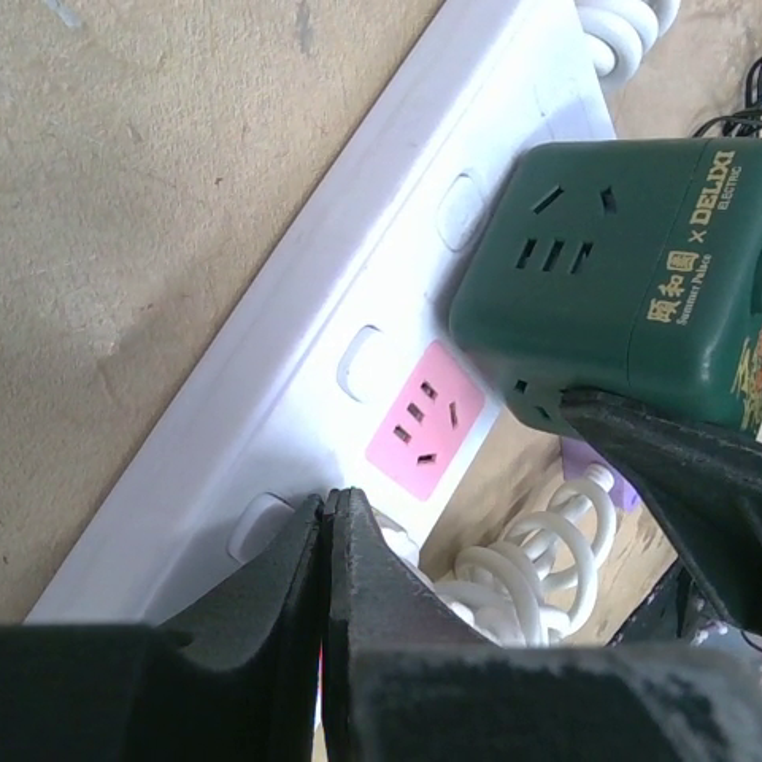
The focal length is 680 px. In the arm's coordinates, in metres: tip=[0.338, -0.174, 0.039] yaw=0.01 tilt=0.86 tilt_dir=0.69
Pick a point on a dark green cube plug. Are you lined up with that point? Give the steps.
Dark green cube plug: pixel (629, 297)
Where the gripper would land, going straight down: (327, 494)
Offset right in the image ≈ 0.036 m
Offset up in the image ≈ 0.046 m
Image right, in the arm's axes = (cos(yaw), sin(yaw)) = (cos(0.01), sin(0.01)) = (1.000, 0.010)
Image up, in the arm's axes = (-sin(yaw), cos(yaw)) = (-0.010, 1.000)
Move = offset right × image right + offset up × image up = 0.036 × (1.000, 0.010) + 0.046 × (-0.010, 1.000) = (0.036, 0.046) m
Target = tip + move = (0.338, -0.174) + (0.036, 0.046) = (0.374, -0.128) m
Length of the move = √(0.036² + 0.046²) = 0.058 m
Lined up (within 0.02 m)? 0.058 ≥ 0.02, so no
